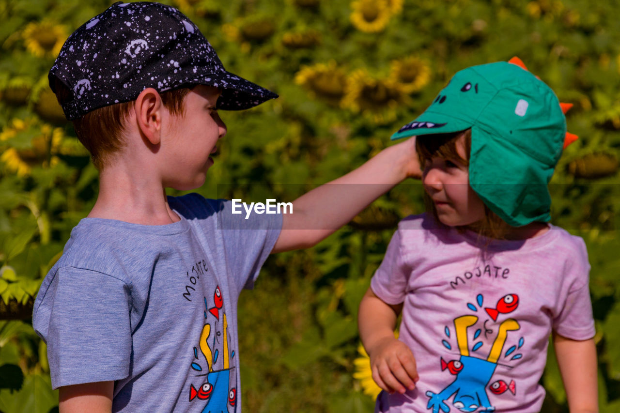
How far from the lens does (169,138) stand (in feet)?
3.21

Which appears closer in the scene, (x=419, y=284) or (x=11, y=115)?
(x=419, y=284)

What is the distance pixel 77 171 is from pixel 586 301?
5.44 ft

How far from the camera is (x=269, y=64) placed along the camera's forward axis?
127 inches

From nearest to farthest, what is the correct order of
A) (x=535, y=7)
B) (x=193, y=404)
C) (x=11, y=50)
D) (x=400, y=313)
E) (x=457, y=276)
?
(x=193, y=404)
(x=457, y=276)
(x=400, y=313)
(x=11, y=50)
(x=535, y=7)

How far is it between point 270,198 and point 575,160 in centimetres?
146

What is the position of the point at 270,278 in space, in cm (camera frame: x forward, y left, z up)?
(278, 18, -32)

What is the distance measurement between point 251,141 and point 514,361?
1.89 metres

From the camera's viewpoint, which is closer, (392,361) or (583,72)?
(392,361)

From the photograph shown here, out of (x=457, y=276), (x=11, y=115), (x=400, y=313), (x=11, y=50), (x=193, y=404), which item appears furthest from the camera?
(x=11, y=50)

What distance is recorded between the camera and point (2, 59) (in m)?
2.67

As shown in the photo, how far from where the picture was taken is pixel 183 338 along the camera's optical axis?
954 millimetres

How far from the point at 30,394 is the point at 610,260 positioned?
1543 millimetres

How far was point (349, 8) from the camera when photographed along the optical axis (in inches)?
176

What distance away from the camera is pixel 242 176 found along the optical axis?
118 inches

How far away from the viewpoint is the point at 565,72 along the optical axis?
10.5 ft

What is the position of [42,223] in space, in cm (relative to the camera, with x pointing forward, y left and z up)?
(181, 78, -5)

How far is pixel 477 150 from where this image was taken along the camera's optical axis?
3.43 ft

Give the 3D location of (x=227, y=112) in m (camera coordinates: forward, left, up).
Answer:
(2.99, 0.40, 0.46)

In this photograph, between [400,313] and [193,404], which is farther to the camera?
[400,313]

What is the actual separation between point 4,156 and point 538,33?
3.73 m

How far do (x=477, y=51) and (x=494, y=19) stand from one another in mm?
740

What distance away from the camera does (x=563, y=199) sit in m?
2.01
